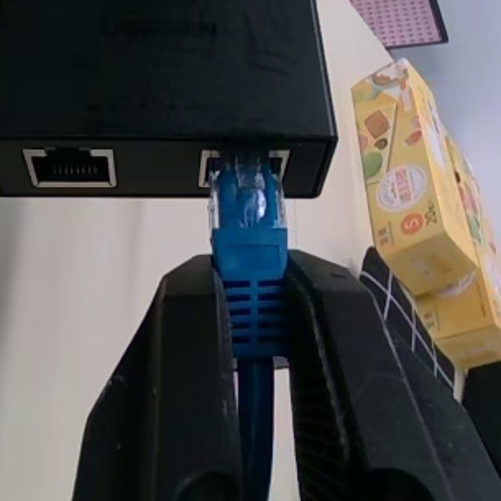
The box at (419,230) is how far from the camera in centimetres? 46.3 cm
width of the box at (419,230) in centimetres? 7.0 cm
